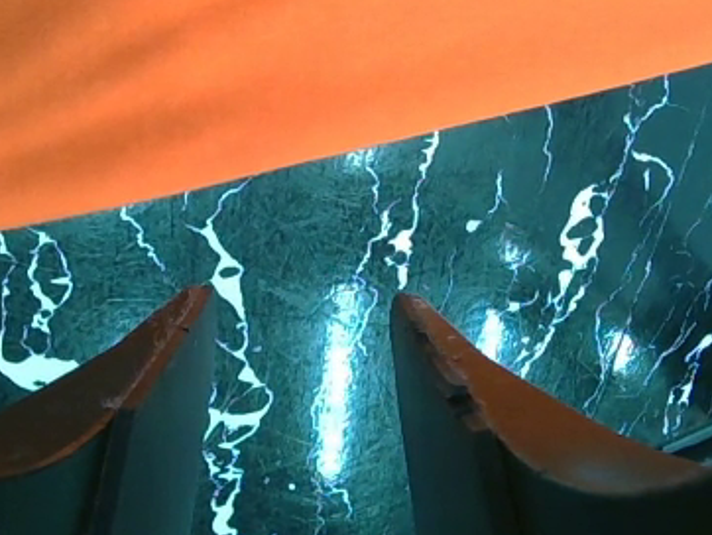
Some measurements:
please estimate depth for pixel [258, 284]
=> 10 inches
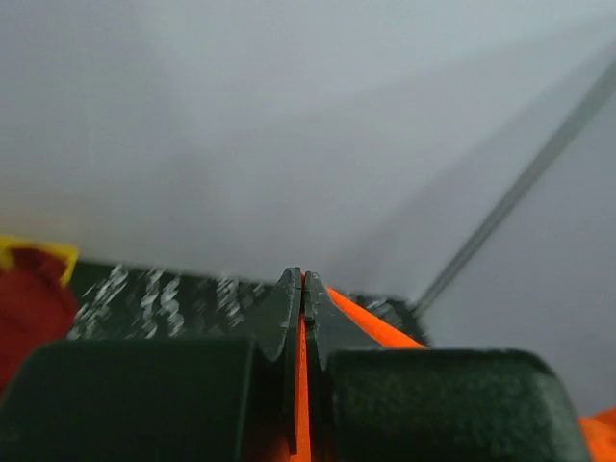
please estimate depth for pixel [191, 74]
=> 24 inches
